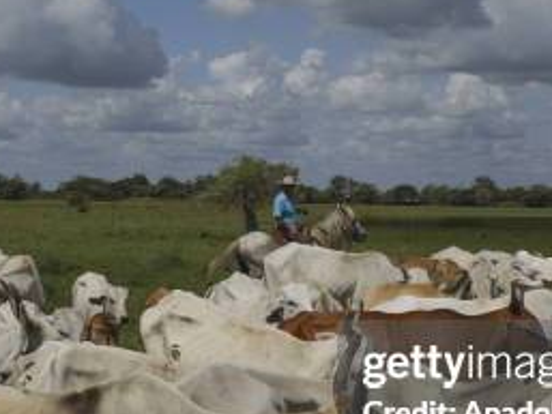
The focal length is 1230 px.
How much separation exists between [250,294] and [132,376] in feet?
27.7

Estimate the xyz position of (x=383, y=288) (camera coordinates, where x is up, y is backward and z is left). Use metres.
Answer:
(-1.01, -15.27, -1.33)

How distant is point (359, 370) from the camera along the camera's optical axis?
26.6 ft

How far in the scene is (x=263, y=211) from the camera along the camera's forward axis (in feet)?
231

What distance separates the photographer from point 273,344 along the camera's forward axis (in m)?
11.1

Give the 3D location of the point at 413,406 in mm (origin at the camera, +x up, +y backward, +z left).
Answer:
(-1323, -8153, -908)

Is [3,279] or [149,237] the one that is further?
[149,237]

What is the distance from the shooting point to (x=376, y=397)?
8299 millimetres

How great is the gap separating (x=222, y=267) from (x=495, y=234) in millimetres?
39887

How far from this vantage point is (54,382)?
9.03 m

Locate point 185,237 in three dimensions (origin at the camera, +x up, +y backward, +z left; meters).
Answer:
(-1.21, -49.12, 3.62)

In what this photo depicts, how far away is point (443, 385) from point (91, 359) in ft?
8.64

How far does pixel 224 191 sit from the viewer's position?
74.5 m

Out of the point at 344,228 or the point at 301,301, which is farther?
the point at 344,228

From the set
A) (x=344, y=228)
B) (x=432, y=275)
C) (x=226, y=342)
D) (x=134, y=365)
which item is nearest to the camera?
(x=134, y=365)

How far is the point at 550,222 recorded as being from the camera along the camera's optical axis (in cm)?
7858

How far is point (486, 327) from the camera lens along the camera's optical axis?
472 inches

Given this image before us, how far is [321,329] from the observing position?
12.2 meters

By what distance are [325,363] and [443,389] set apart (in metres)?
1.71

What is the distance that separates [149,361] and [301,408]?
150cm

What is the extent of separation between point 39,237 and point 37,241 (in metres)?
3.03

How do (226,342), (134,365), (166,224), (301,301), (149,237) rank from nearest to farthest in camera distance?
(134,365)
(226,342)
(301,301)
(149,237)
(166,224)

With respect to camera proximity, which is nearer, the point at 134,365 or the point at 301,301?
the point at 134,365
